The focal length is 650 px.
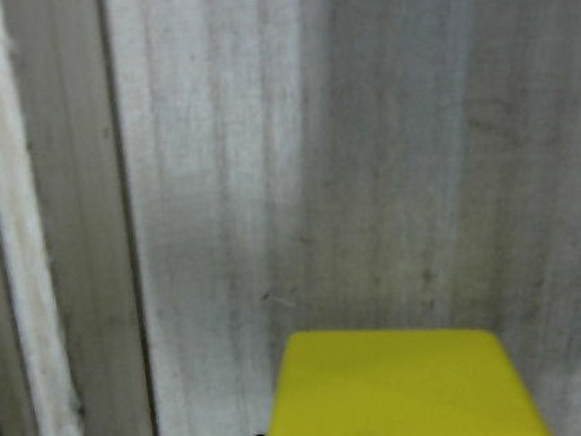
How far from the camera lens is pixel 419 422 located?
11.1 cm

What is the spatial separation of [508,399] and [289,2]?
9.3 cm

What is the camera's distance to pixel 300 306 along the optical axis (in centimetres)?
16.4

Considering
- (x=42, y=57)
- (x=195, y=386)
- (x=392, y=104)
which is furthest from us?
(x=195, y=386)

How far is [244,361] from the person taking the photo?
17.1cm

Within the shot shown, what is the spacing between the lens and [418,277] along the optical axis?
0.521 feet

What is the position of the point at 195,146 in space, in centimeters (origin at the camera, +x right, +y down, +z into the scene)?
(-2.2, -1.7, 15.3)

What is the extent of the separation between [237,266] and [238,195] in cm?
1.8

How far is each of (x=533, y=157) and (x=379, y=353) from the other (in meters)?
0.06

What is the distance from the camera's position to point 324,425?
0.11 meters

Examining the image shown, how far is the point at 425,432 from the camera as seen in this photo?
0.354 feet

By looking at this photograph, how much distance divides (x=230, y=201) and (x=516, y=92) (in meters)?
0.07

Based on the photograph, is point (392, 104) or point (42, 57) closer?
point (42, 57)

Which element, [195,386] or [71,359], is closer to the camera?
[71,359]

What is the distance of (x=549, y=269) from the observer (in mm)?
154

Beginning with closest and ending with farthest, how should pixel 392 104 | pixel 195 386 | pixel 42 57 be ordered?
pixel 42 57 < pixel 392 104 < pixel 195 386

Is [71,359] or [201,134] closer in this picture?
[71,359]

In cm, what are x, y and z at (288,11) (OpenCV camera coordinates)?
(0.0, -4.4, 14.3)

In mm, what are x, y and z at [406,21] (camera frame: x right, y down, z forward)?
(25, -42, 141)

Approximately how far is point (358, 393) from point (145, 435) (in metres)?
0.08

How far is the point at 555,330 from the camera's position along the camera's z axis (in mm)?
160

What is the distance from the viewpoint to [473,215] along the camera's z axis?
15.2 centimetres
